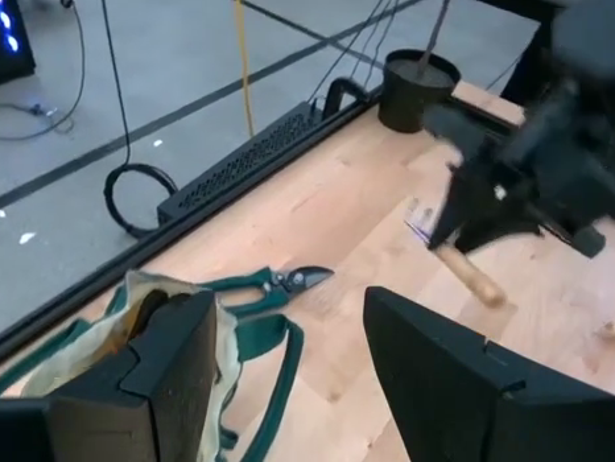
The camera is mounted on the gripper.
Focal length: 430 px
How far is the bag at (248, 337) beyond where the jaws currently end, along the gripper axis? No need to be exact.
About 16 cm.
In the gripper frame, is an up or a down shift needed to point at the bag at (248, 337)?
In the gripper frame, pointing straight at the bag at (248, 337) requires the gripper to move down.
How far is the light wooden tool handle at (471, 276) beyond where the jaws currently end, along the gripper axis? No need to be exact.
About 22 cm.
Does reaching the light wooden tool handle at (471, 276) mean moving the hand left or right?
I'm going with right.
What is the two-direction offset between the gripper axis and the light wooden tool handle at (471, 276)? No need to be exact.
You'd move 18 cm to the right and 10 cm down.
